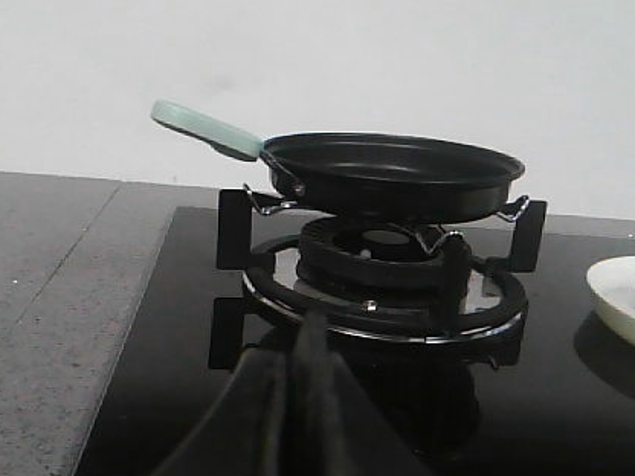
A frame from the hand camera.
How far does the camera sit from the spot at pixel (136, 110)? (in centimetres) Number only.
69.8
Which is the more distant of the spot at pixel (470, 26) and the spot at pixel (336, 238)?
spot at pixel (470, 26)
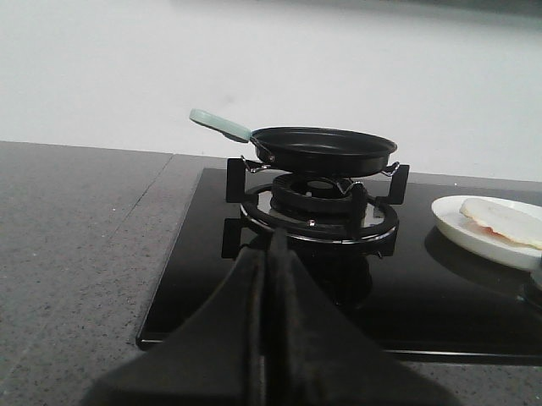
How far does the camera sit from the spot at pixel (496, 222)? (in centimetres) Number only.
43.3
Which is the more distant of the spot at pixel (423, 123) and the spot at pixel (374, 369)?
spot at pixel (423, 123)
